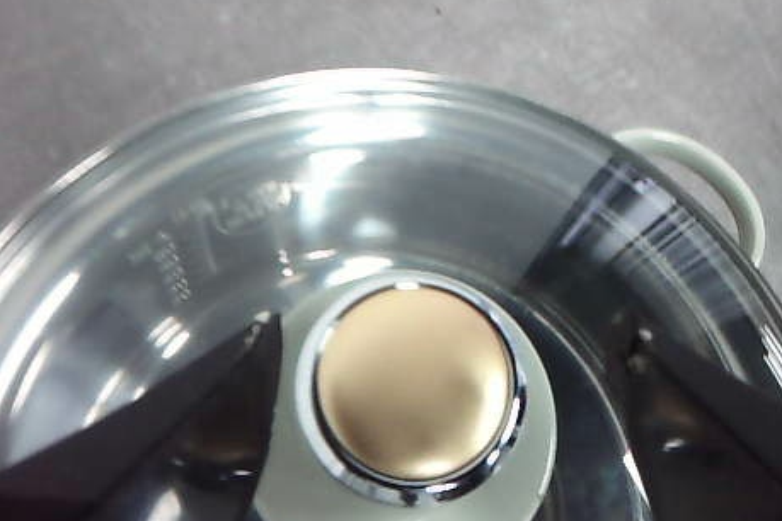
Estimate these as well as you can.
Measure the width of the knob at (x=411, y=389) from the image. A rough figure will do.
About 4 cm
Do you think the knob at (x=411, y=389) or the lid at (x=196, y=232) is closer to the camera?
The knob
